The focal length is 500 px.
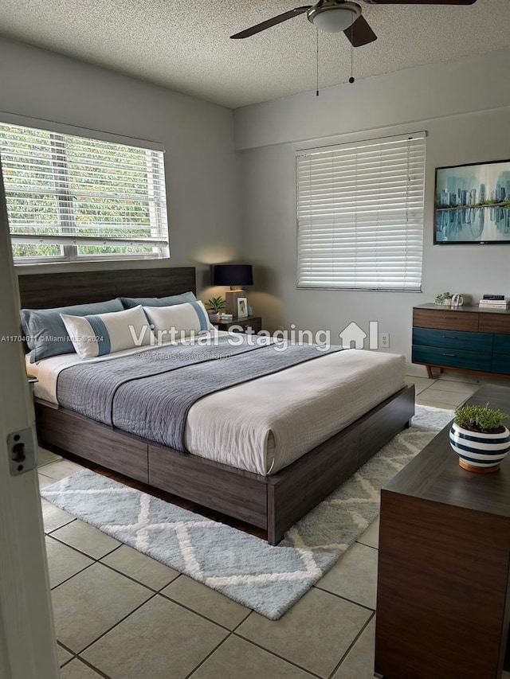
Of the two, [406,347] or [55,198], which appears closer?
[55,198]

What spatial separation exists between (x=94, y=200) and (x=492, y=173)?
142 inches

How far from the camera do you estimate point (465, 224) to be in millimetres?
4691

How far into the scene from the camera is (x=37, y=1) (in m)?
3.24

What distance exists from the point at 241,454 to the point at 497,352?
2976 mm

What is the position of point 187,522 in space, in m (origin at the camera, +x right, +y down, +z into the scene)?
(-0.34, 0.93, 2.53)

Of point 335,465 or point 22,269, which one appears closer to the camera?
point 335,465

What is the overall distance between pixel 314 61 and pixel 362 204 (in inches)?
59.4

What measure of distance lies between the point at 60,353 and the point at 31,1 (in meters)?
2.37

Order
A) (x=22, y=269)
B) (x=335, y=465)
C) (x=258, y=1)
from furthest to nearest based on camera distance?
(x=22, y=269) → (x=258, y=1) → (x=335, y=465)

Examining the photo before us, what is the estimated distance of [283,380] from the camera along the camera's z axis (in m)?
3.06

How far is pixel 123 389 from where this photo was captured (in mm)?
2961

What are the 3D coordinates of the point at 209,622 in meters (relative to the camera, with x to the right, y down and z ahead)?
(-0.17, 1.07, 1.88)

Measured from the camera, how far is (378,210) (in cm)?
524

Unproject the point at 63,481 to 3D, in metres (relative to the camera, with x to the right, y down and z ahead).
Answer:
(-1.17, 0.87, 3.04)

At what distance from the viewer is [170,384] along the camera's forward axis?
293 centimetres

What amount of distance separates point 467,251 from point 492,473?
3.62m

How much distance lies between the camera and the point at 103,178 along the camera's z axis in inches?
181

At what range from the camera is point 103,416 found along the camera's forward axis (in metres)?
3.05

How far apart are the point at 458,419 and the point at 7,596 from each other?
4.46ft

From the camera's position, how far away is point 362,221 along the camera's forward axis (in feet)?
17.6

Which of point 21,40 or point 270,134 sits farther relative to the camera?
point 270,134

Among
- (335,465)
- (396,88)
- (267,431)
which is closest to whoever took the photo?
(267,431)
